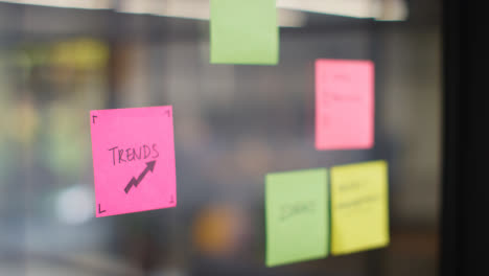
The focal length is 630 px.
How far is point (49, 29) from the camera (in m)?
0.430
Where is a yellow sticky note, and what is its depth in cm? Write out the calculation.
Location: (359, 207)
Opposite edges: (355, 251), (364, 163)
Apparent size = sqrt((364 - 355)^2 + (251 - 163)^2) = 88 px
Physical size: about 7.7 cm
Distance from the camera = focal length * physical size / apparent size = 630 * 7.7 / 88 = 55.1 cm
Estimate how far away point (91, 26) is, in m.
0.441
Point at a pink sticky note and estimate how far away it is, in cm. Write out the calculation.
Location: (133, 160)
Opposite edges: (133, 109), (133, 211)
Apparent size = 211 - 109 = 102 px
Physical size: about 7.5 cm
Distance from the camera = focal length * physical size / apparent size = 630 * 7.5 / 102 = 46.3 cm
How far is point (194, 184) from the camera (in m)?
0.484
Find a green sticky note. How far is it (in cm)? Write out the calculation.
Location: (297, 215)
Opposite edges: (293, 261), (301, 170)
Apparent size = sqrt((301 - 293)^2 + (261 - 170)^2) = 91 px
Physical size: about 7.6 cm
Distance from the camera = focal length * physical size / apparent size = 630 * 7.6 / 91 = 52.6 cm
